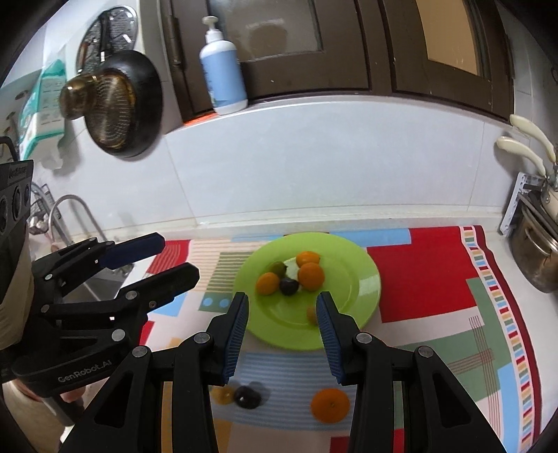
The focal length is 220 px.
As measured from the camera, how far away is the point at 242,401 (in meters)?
0.18

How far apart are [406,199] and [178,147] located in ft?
1.38

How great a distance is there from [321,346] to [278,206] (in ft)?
0.82

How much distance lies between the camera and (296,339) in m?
0.24

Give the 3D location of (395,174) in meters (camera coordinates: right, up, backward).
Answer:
(0.191, 0.110, -0.316)

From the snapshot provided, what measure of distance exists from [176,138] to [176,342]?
0.34 meters

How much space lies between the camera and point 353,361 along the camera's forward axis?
0.224 feet

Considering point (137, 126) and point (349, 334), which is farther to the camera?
point (137, 126)

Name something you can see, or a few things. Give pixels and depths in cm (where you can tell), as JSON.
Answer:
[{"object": "green plate", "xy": [362, 278], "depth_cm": 29.7}, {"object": "colourful mat", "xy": [425, 278], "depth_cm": 28.5}, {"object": "dark fruit", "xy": [247, 397], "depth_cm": 18.4}, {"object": "orange", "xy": [329, 405], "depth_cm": 15.9}, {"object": "tap", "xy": [88, 211]}]

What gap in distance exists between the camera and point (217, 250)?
16.29 inches

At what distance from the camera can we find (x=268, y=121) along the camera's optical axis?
290 millimetres

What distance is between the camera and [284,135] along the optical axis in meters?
0.30

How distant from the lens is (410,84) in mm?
255

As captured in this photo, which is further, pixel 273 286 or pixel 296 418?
pixel 273 286

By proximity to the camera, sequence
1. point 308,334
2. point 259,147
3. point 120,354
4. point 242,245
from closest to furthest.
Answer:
1. point 120,354
2. point 308,334
3. point 259,147
4. point 242,245

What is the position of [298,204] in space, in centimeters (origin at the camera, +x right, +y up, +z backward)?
(2.8, 6.3, -38.1)

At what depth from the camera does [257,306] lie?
29.5 centimetres

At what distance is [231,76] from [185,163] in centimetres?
17.6
